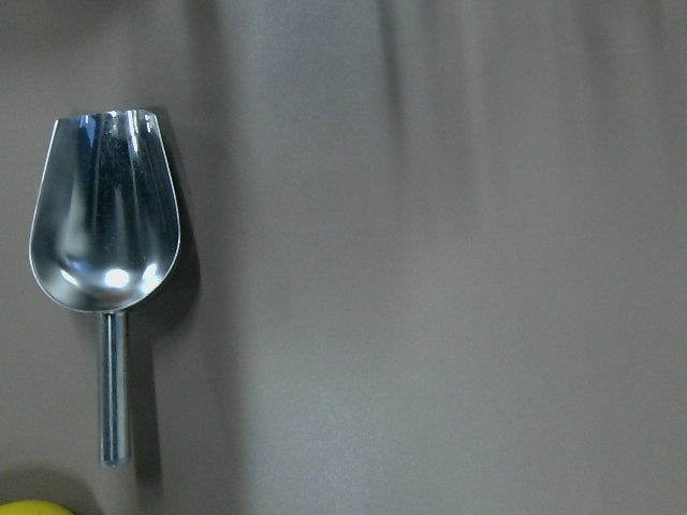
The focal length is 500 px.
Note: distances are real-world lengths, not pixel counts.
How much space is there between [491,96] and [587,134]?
0.257 feet

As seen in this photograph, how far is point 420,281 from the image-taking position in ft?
1.210

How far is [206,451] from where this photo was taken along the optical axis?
0.364 m

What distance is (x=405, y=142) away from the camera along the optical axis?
369 millimetres

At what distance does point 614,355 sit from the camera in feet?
1.221

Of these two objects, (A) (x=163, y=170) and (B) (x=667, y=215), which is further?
(B) (x=667, y=215)

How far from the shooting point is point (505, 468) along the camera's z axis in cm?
36.9

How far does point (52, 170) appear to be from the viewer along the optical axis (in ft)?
1.096

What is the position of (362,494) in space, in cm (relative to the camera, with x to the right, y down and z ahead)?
(1.3, 17.6, 36.6)

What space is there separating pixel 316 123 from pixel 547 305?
219mm

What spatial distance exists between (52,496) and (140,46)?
335 millimetres

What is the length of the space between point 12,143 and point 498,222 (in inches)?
14.25

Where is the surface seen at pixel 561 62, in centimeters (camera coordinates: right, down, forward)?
(16.3, -14.5, 37.2)

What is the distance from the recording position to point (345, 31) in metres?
0.368

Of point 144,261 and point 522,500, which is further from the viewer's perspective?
point 522,500

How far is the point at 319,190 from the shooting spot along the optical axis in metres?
0.367

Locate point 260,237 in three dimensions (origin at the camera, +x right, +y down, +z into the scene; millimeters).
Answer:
(-62, -13, 366)

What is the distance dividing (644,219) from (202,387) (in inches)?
13.90

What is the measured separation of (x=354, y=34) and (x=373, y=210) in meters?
0.131

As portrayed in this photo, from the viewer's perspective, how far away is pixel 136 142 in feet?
1.148

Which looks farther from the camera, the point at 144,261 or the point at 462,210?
the point at 462,210
